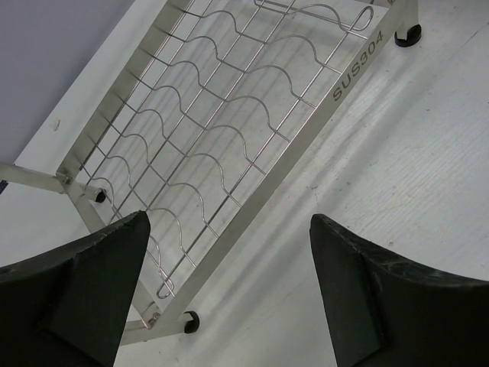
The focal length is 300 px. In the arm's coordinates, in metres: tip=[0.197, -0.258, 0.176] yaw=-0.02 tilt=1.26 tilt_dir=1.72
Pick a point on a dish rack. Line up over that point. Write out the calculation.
Dish rack: pixel (230, 86)
Where the gripper would land: (315, 253)
Gap right in the image ~ -0.094 m
Gap up in the image ~ 0.223 m
Image right, in the arm's axes = (cos(yaw), sin(yaw)) = (cos(-0.02), sin(-0.02)) = (1.000, -0.020)
Image up, in the arm's axes = (-sin(yaw), cos(yaw)) = (0.020, 1.000)
Move = gap right * image right + gap up * image up = -0.094 * (1.000, -0.020) + 0.223 * (0.020, 1.000) = (-0.090, 0.225) m
New position = tip + move = (0.197, -0.258) + (-0.090, 0.225) = (0.107, -0.033) m
Distance to move = sqrt((-0.090)**2 + 0.225**2) = 0.242 m
Already lined up (within 0.02 m)? 0.242 >= 0.02, so no
